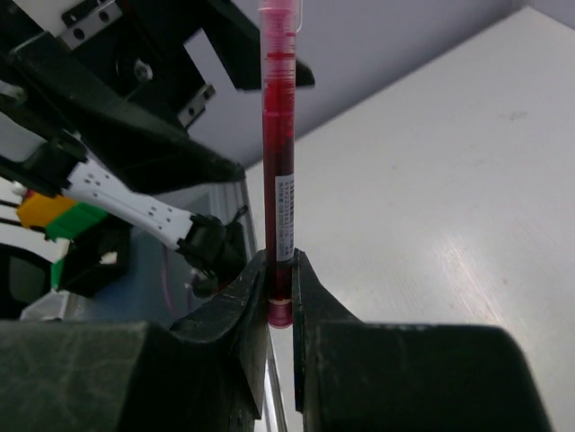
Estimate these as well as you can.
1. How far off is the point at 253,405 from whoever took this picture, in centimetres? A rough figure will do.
Approximately 7 centimetres
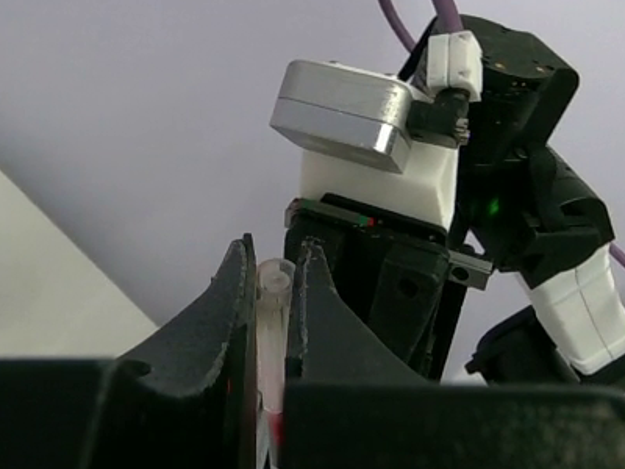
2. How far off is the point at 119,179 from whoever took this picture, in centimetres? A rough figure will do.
Approximately 81 centimetres
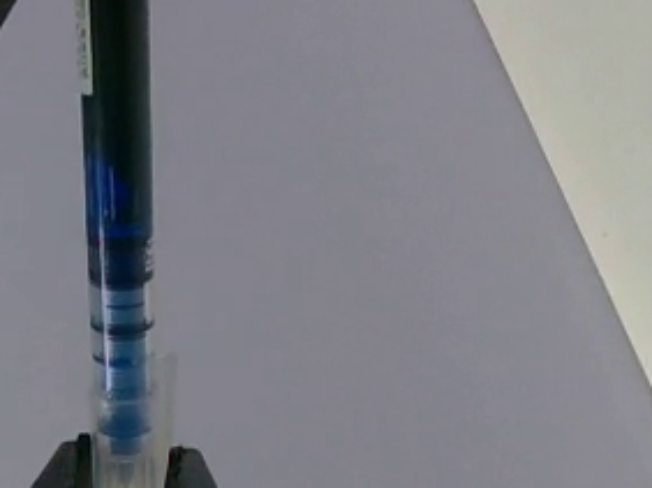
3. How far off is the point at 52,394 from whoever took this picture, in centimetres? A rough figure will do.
Approximately 65 centimetres
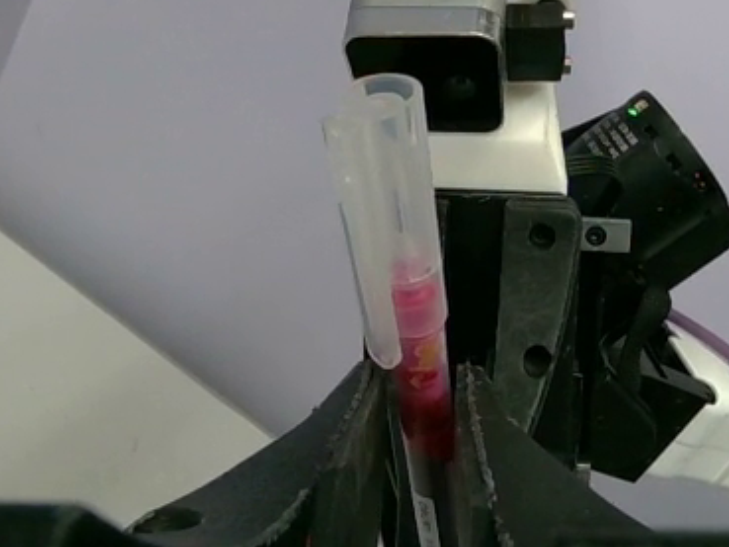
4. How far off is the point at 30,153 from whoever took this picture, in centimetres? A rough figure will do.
Approximately 89 centimetres
